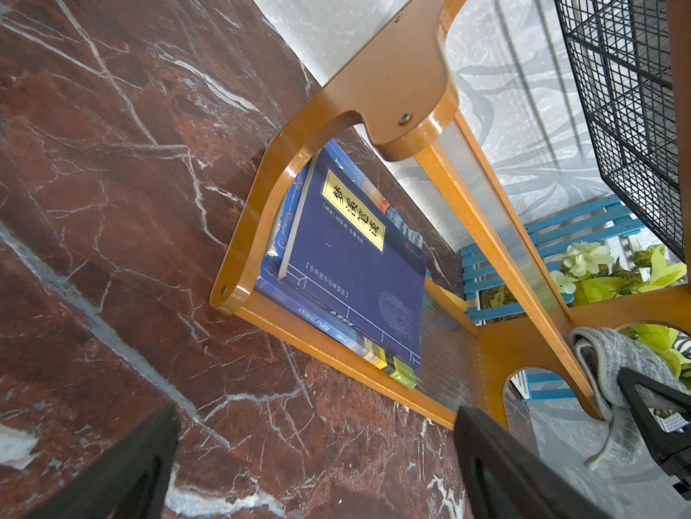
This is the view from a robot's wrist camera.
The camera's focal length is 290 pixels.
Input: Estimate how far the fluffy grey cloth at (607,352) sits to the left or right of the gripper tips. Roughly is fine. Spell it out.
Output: Thirteen inches right
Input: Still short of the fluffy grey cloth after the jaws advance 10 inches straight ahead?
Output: No
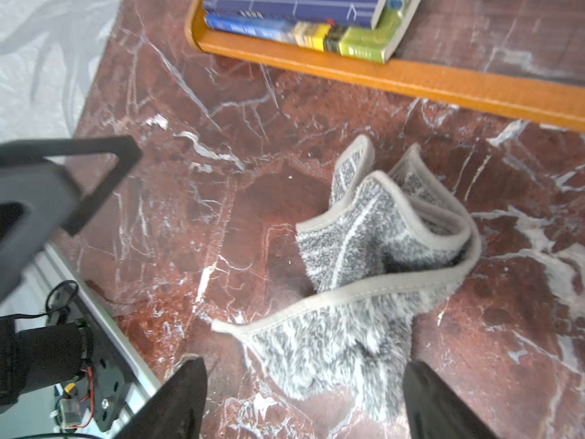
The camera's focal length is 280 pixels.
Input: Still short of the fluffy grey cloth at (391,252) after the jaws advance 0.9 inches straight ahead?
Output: Yes
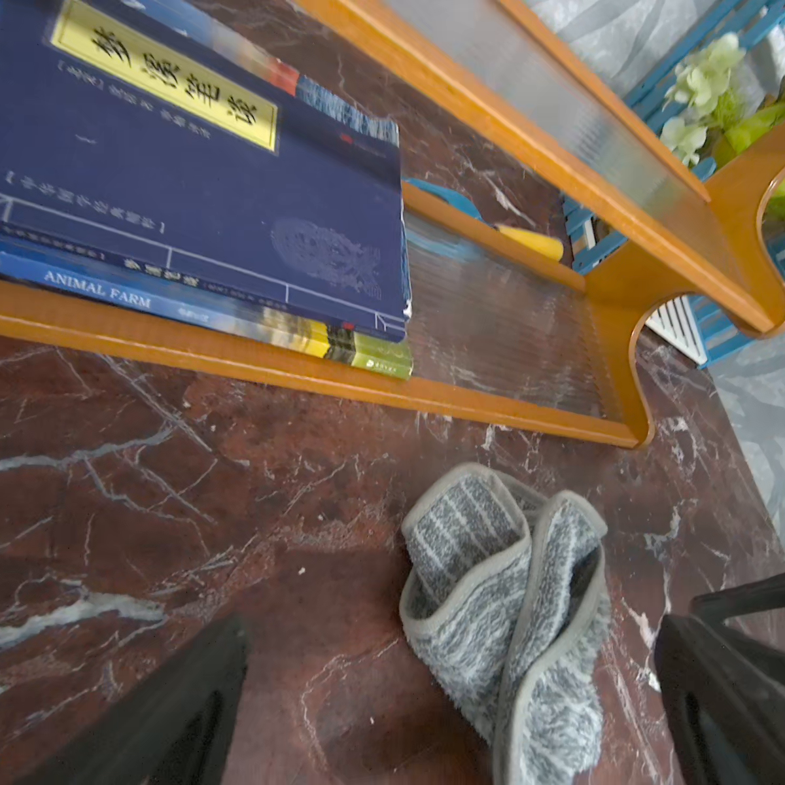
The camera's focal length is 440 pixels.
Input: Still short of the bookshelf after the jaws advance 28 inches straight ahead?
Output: No
